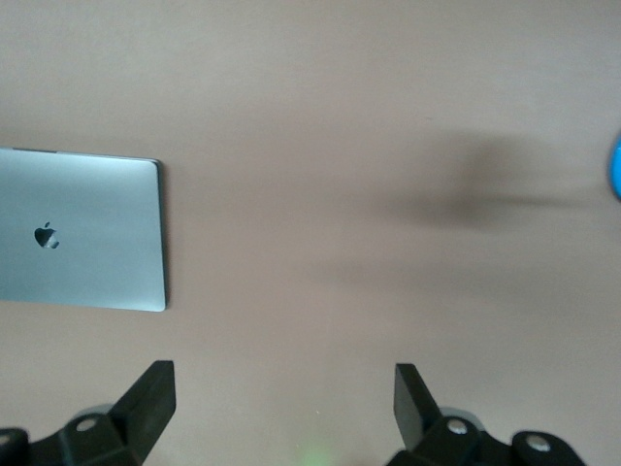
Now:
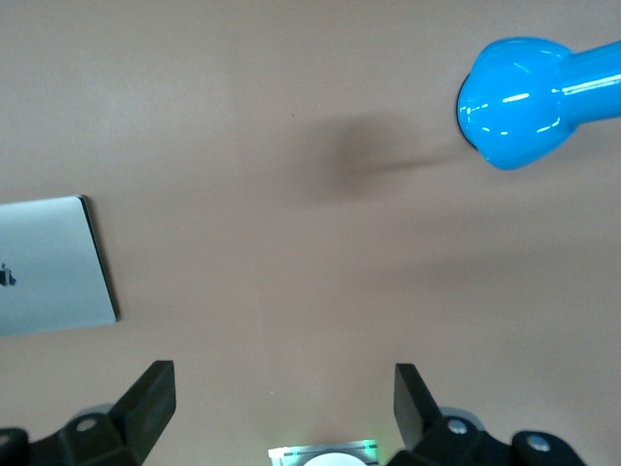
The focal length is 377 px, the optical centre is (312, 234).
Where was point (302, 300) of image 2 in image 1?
[378, 324]
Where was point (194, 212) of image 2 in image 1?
[285, 205]
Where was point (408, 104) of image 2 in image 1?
[561, 133]
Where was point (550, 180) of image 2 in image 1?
out of view
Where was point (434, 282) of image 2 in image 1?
[523, 331]
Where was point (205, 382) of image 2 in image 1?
[248, 390]
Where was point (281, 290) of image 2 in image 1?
[359, 309]
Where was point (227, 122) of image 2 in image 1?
[350, 110]
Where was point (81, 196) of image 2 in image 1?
[157, 161]
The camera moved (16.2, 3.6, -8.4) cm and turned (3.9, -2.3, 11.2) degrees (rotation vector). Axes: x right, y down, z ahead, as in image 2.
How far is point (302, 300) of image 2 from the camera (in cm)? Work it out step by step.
Match in image 1: (378, 324)
Lens distortion: small
Corrected for the turn = (378, 324) rotated by (-3.9, 2.3, -11.2) degrees = (414, 336)
Shift in x = 414 − 302 = 112 px
Pixels from centre = 414 − 312 = 102 px
Depth = (focal length × move right − pixels from centre × move ahead) / shift = (377 × 16.2 − 102 × (-8.4)) / 112 = (6107.4 − (-856.8)) / 112 = 6964.2 / 112 = 62.2 cm
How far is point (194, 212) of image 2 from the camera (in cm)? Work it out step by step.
Match in image 1: (285, 205)
Lens distortion: small
Corrected for the turn = (285, 205) rotated by (-3.9, 2.3, -11.2) degrees = (298, 235)
Shift in x = 298 − 194 = 104 px
Pixels from centre = 298 − 312 = -14 px
Depth = (focal length × move right − pixels from centre × move ahead) / shift = (377 × 16.2 − (-14) × (-8.4)) / 104 = (6107.4 − 117.6) / 104 = 5989.8 / 104 = 57.6 cm
